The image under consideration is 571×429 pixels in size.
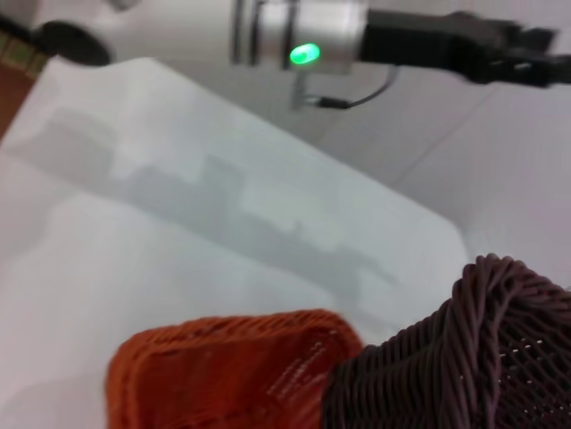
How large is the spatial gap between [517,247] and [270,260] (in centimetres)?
37.3

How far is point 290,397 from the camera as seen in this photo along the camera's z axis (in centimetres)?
42.0

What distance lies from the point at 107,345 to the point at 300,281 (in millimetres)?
215

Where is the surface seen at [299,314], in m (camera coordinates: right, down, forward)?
(0.006, 0.070, 0.382)

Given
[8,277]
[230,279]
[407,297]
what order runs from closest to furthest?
[8,277] < [230,279] < [407,297]

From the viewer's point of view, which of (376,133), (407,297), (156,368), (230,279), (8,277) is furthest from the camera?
(376,133)

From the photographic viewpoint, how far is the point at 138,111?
0.568 meters

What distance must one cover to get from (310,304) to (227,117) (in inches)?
10.06

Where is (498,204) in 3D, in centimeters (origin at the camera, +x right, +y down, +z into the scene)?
(30.1, -1.7, 79.1)

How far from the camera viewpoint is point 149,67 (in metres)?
0.624

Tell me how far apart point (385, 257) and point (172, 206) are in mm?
284

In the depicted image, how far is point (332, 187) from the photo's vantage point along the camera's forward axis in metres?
0.696

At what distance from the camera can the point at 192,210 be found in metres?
0.526

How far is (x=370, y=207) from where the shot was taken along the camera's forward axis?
721 mm

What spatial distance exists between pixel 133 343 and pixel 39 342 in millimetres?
110

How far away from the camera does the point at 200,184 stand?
0.555 meters

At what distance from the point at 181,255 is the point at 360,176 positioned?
34.5cm

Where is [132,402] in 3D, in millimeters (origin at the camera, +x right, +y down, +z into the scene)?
(-82, 97, 282)

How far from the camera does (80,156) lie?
486 millimetres

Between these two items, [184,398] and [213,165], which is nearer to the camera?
[184,398]

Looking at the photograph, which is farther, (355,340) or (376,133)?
(376,133)

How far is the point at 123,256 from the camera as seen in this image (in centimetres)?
44.9

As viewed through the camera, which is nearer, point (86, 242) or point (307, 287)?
point (86, 242)
